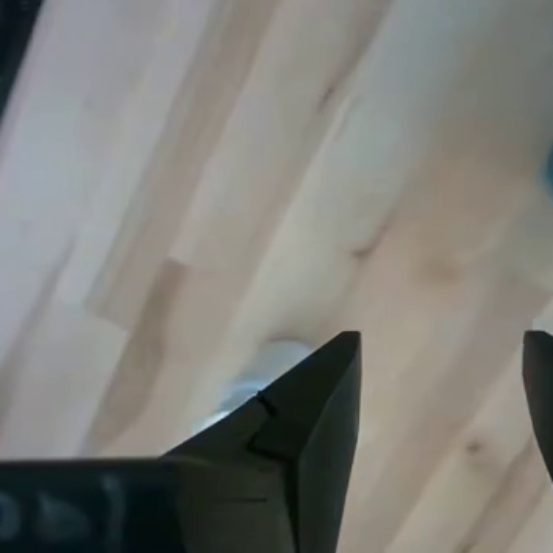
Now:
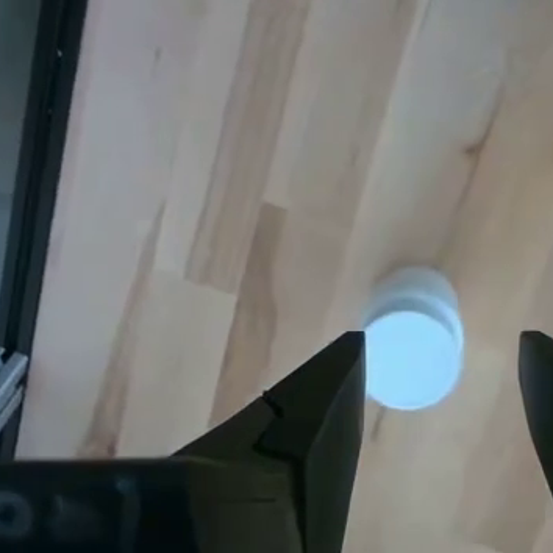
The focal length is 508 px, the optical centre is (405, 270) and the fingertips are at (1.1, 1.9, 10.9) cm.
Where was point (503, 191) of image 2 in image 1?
[383, 294]
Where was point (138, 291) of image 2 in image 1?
[37, 313]
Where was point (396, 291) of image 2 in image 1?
[277, 357]
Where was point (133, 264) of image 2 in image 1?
[36, 287]
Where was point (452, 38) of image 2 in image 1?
[359, 153]
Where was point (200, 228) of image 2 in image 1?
[105, 268]
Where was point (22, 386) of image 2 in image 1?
out of view
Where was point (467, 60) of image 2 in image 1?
[369, 176]
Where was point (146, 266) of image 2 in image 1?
[47, 293]
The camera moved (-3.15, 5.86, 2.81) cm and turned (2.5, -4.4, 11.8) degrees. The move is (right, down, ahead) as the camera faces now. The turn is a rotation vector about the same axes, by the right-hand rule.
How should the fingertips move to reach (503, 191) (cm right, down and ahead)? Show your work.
In image 1: (383, 294)
Lens distortion: small
Corrected for the turn = (383, 294) rotated by (-2.5, 4.4, -11.8) degrees = (429, 316)
Parallax in y = 316 − 191 = 125 px
Pixels from centre = 316 − 270 = 46 px
Depth = (focal length × move down − pixels from centre × move ahead) ÷ parallax = (508 × 5.86 − 46 × 2.81) ÷ 125 = (2976.88 − 129.26) ÷ 125 = 2847.62 ÷ 125 = 22.8 cm
Right of the camera = (x − centre x) × depth ÷ focal length = (503 − 405) × 22.8 ÷ 508 = 4.4 cm
Down from the camera = (y − centre y) × depth ÷ focal length = (191 − 270) × 22.8 ÷ 508 = -3.5 cm
Offset = (right, down, depth) − fingertips = (4.4, -3.5, 22.8) − (1.1, 1.9, 10.9) = (3.3, -5.4, 11.9) cm
Between the fingers? no
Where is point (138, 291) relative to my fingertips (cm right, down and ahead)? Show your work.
In image 1: (37, 313)
Lens distortion: small
Corrected for the turn = (37, 313) rotated by (-2.5, 4.4, -11.8) degrees = (108, 400)
Parallax in y = 400 − 291 = 109 px
Pixels from centre = 400 − 270 = 130 px
Depth = (focal length × move down − pixels from centre × move ahead) ÷ parallax = (508 × 5.86 − 130 × 2.81) ÷ 109 = (2976.88 − 365.3) ÷ 109 = 2611.58 ÷ 109 = 24.0 cm
Right of the camera = (x − centre x) × depth ÷ focal length = (138 − 405) × 24.0 ÷ 508 = -12.6 cm
Down from the camera = (y − centre y) × depth ÷ focal length = (291 − 270) × 24.0 ÷ 508 = 1.0 cm
Offset = (right, down, depth) − fingertips = (-12.6, 1.0, 24.0) − (1.1, 1.9, 10.9) = (-13.7, -0.9, 13.1) cm
Between the fingers? no
